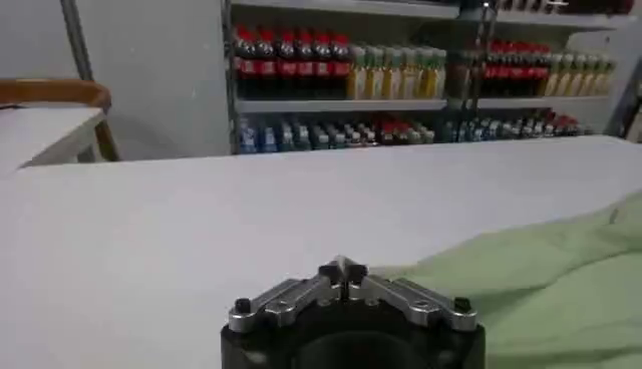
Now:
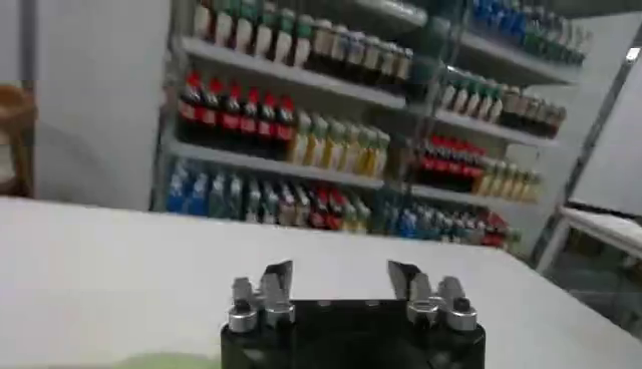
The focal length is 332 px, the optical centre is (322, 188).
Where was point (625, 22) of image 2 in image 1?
out of view
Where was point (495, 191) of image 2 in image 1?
[562, 88]
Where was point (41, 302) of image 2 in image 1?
[268, 225]
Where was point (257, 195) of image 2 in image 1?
[325, 137]
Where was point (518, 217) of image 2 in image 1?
[586, 112]
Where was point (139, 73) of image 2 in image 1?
[181, 42]
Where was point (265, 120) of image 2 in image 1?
[321, 60]
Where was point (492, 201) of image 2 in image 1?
[559, 100]
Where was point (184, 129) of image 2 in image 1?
[246, 86]
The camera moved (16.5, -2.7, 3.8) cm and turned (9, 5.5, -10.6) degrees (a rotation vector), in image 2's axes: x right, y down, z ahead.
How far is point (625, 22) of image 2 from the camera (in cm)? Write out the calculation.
In image 1: out of view, so can't triangulate
Depth ≈ 215.5 cm
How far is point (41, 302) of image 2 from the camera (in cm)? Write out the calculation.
In image 1: (268, 225)
Lens distortion: small
Without the rotation = (268, 225) rotated by (-9, -5.5, 10.6) degrees = (222, 266)
Parallax in x = 222 - 41 = 181 px
Pixels from centre = 222 - 322 = -100 px
Depth = (focal length * move right - pixels from centre * move ahead) / parallax = (332 * 16.5 - (-100) * 3.8) / 181 = (5478 - (-380)) / 181 = 5858 / 181 = 32.4 cm
